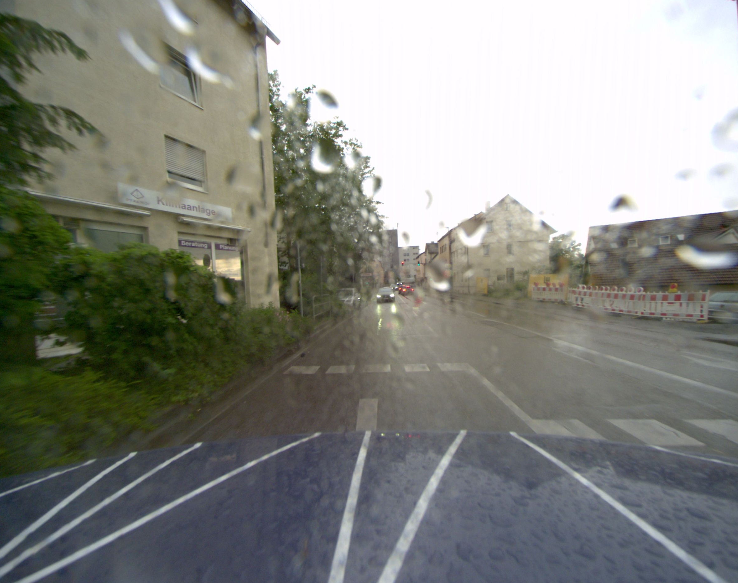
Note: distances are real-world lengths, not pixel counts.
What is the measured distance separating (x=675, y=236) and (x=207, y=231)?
4952 cm

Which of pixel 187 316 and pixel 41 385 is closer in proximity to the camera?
pixel 41 385

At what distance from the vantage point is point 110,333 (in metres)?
3.25

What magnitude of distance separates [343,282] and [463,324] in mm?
22186

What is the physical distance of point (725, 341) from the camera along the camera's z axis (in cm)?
710

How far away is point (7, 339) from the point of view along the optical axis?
2014 mm

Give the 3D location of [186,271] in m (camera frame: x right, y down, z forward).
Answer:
(-2.75, -0.29, 4.23)

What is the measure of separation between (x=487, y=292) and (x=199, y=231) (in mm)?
26949

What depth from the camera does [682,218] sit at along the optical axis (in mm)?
35231

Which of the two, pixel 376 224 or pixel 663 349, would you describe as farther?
pixel 376 224

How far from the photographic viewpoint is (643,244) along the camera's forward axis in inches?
1381

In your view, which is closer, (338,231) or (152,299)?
(152,299)

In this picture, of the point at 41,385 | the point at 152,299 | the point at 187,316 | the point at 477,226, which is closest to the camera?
the point at 41,385

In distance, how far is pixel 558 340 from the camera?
18.1m

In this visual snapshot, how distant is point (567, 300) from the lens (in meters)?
18.2

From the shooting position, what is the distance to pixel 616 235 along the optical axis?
37.3 meters

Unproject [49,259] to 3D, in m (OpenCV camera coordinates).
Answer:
(-4.31, -0.44, 3.79)

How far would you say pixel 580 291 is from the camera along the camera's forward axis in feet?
50.0

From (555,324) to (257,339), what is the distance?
19.2 metres

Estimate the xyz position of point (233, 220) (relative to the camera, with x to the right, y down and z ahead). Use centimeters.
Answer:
(-467, -243, 967)

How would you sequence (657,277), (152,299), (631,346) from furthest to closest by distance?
(657,277), (631,346), (152,299)

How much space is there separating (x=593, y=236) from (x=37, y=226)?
52533mm

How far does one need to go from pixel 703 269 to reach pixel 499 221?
17067mm
